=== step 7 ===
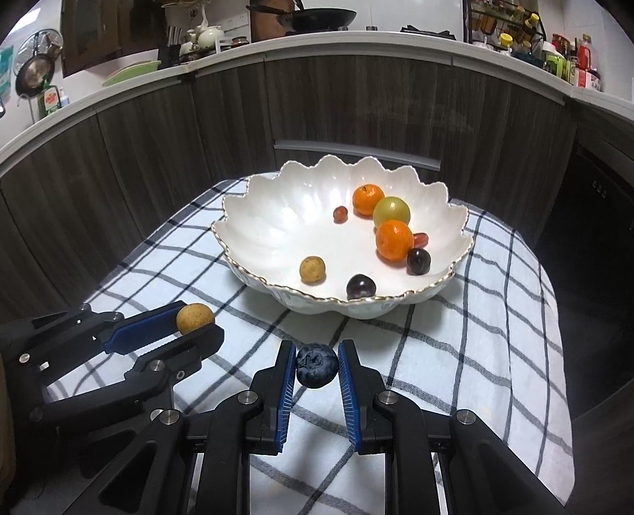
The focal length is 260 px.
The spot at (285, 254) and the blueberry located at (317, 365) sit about 22cm from each other.
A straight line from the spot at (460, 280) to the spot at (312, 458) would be 24cm long.
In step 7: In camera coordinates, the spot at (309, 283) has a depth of 27cm.
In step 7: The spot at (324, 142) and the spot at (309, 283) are 70cm apart.
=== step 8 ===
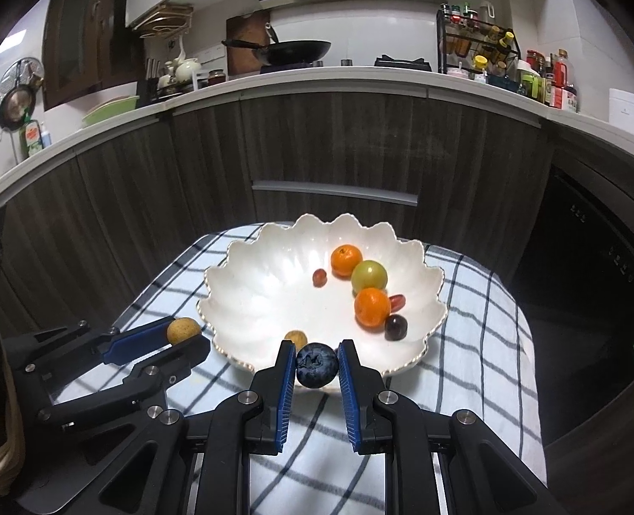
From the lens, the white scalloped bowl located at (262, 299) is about 35cm away.
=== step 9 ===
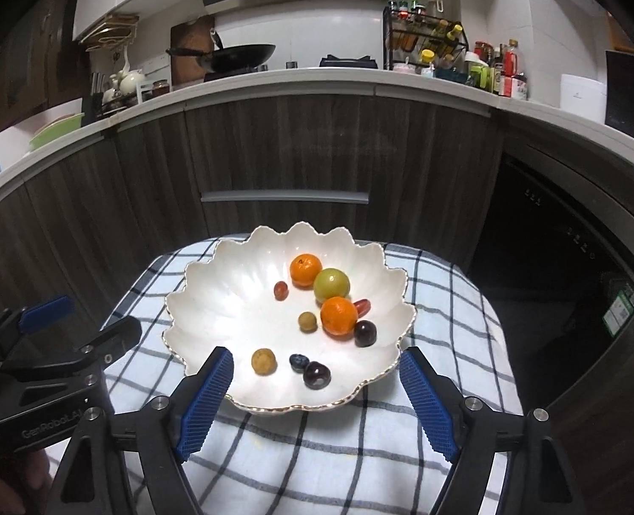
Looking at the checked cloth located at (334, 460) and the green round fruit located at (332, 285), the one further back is the green round fruit.
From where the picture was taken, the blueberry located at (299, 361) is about 26cm away.
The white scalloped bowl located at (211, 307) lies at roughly 33cm from the camera.
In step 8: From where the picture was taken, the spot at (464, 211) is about 73cm away.
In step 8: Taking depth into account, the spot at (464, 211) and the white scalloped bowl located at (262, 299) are 69cm apart.
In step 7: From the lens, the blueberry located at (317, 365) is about 11cm away.
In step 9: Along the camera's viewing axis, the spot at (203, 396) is 8cm out.
